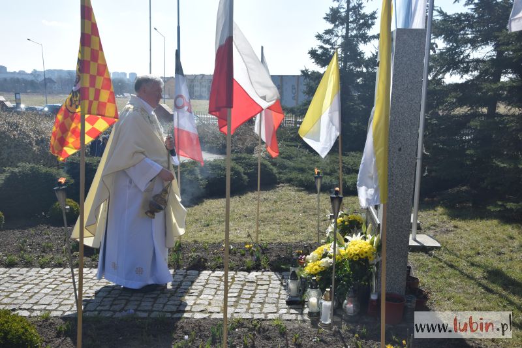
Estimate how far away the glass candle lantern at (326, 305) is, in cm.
485.5
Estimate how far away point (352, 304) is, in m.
5.078
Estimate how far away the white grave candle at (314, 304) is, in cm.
510.9
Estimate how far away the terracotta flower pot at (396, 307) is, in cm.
490.6
